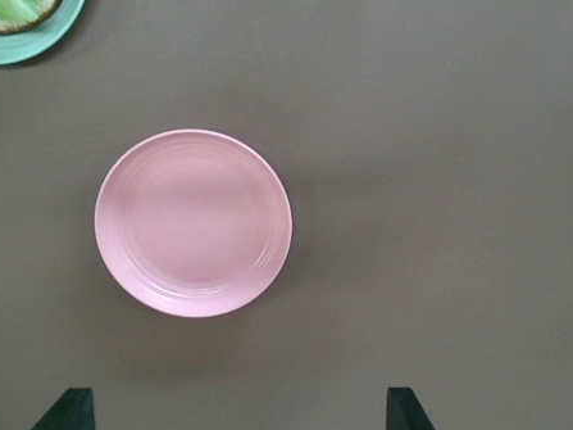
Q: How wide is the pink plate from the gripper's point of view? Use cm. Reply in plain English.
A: About 19.8 centimeters.
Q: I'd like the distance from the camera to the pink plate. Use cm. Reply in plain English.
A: 52.4 centimeters.
